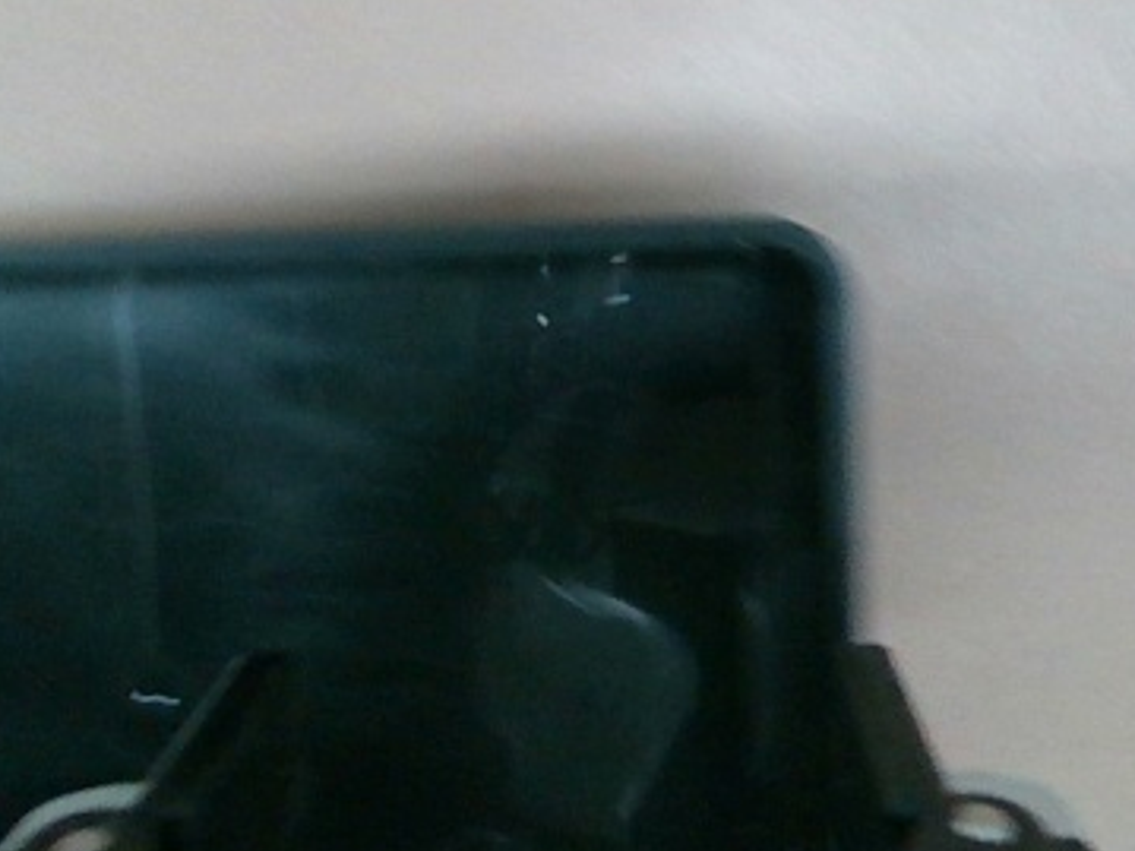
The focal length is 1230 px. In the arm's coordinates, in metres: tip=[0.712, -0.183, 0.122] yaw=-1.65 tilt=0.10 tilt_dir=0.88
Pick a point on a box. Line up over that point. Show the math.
Box: at (263, 260)
Where the gripper would land: (627, 505)
Error right in the picture ≈ -0.075 m
Error up in the picture ≈ 0.052 m
Picture right, in the arm's axes = (cos(yaw), sin(yaw)) = (cos(-1.65), sin(-1.65)) = (-0.079, -0.997)
Picture up, in the arm's axes = (-sin(yaw), cos(yaw)) = (0.997, -0.079)
Move = error right * picture right + error up * picture up = -0.075 * (-0.079, -0.997) + 0.052 * (0.997, -0.079) = (0.058, 0.071) m
Goal = tip + move = (0.712, -0.183) + (0.058, 0.071) = (0.770, -0.112) m
Distance to move = sqrt(0.058^2 + 0.071^2) = 0.092 m
Already lined up (within 0.02 m)? 0.092 >= 0.02, so no
